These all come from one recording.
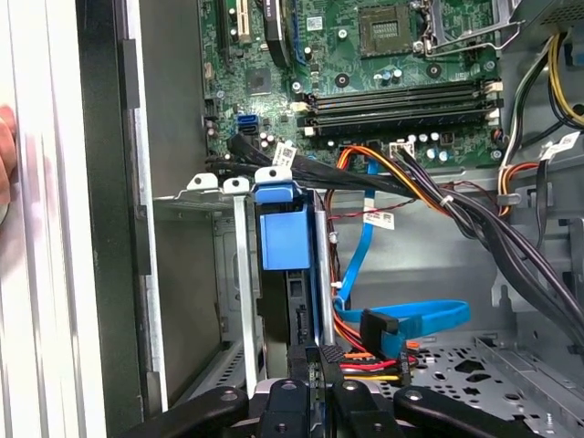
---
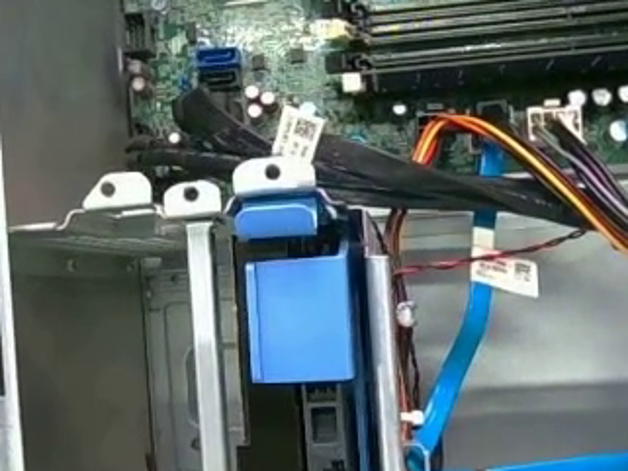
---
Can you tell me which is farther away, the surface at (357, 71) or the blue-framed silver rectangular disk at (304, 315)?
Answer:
The surface at (357, 71) lies farther out.
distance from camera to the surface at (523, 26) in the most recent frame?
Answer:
Estimated at 29.2 centimeters.
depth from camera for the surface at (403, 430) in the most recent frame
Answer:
Its depth is about 23.9 centimeters.
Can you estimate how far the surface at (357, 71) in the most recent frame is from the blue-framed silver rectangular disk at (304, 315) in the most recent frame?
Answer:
My estimate is 15.0 centimeters.
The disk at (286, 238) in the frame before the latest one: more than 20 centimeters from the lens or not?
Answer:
no
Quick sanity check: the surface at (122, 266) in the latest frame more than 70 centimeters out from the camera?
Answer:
no
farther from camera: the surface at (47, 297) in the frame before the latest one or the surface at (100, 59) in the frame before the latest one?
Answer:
The surface at (47, 297) in the frame before the latest one, I'd say.
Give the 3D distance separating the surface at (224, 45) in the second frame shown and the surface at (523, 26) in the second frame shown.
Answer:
Straight line: 11.5 centimeters.
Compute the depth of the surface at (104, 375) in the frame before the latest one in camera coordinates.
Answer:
Its depth is about 16.0 centimeters.
